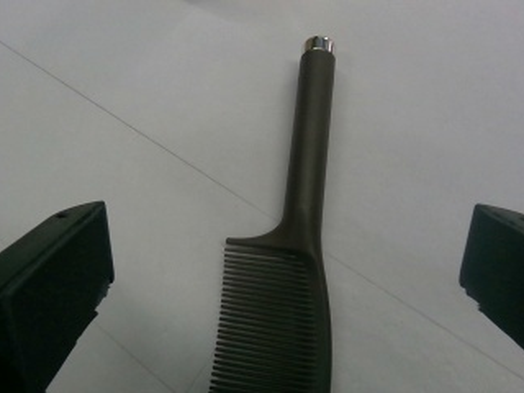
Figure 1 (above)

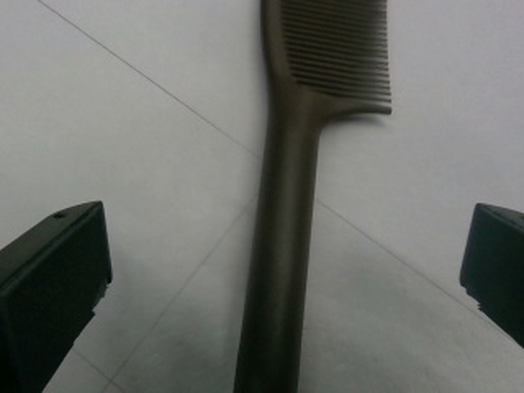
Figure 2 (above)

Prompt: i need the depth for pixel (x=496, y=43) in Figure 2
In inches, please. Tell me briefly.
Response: Close to 5.8 in.

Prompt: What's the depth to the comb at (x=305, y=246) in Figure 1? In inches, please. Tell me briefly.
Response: 6.5 in or so.

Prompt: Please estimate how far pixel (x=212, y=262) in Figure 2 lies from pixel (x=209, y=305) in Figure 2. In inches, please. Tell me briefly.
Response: approx 0.6 in

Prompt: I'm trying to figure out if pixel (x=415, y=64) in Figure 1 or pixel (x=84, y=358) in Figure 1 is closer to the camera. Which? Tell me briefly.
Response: Looks like pixel (x=84, y=358) in Figure 1.

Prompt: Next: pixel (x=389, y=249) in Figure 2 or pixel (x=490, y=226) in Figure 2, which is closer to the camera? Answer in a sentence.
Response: Pixel (x=490, y=226) in Figure 2 is the nearer one.

